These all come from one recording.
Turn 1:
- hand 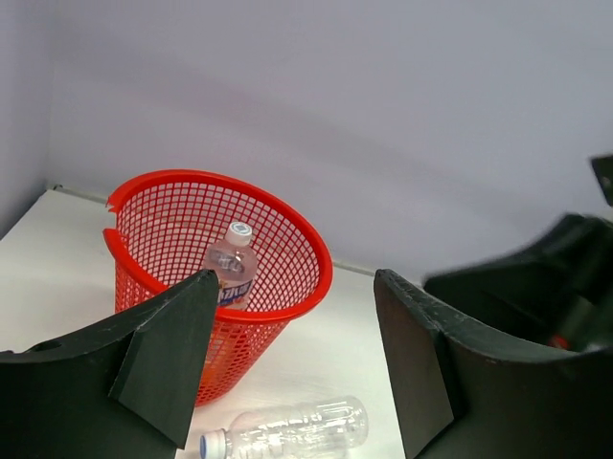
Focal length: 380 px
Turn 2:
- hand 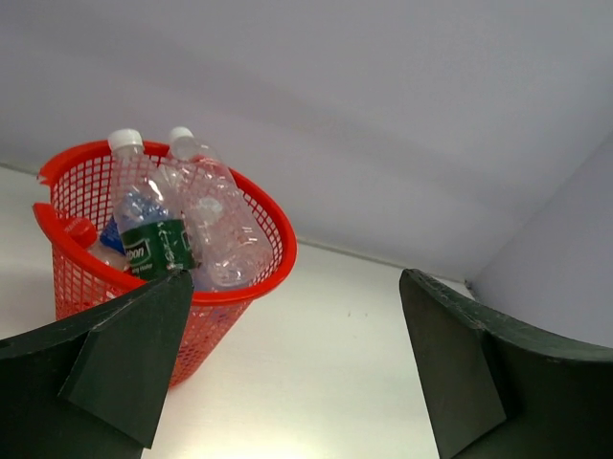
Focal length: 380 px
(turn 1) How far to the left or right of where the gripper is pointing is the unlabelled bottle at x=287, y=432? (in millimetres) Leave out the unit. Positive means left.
+22

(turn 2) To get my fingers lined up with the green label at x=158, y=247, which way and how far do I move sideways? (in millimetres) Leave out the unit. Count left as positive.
+137

